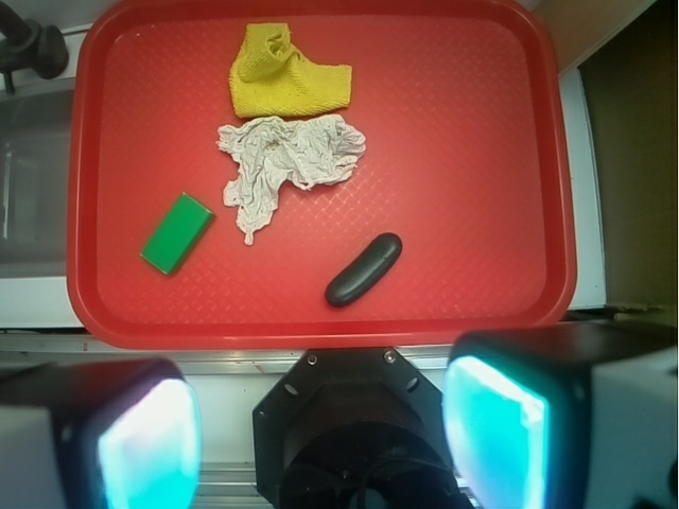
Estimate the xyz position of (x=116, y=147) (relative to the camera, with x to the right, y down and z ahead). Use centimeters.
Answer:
(-17.0, -9.2, 27.9)

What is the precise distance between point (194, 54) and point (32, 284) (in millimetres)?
240

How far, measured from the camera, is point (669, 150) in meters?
0.22

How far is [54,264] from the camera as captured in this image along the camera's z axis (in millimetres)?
282

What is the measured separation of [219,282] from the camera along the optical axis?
0.901 ft

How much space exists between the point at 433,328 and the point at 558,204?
14.6cm

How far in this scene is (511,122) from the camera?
29.1 cm

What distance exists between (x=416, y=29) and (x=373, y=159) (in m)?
0.13

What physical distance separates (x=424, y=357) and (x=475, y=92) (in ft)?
0.75

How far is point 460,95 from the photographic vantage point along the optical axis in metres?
0.29

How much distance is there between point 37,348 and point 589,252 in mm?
481

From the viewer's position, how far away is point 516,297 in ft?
0.93

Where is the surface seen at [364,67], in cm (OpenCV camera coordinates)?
(3.5, -16.2, 28.9)

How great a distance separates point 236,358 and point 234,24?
0.28 m

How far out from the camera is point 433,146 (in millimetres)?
287

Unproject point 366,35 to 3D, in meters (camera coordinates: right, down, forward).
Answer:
(0.038, -0.192, 0.291)

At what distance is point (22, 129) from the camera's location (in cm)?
28.8

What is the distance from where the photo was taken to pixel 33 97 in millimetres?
290
